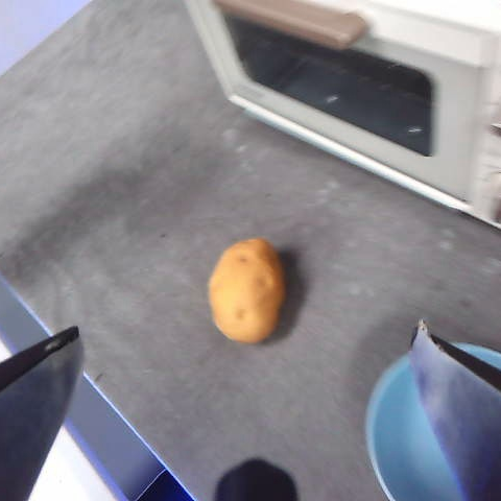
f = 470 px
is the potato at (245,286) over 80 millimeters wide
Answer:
No
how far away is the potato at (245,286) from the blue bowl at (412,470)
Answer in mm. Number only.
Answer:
301
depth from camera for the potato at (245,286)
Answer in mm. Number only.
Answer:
387
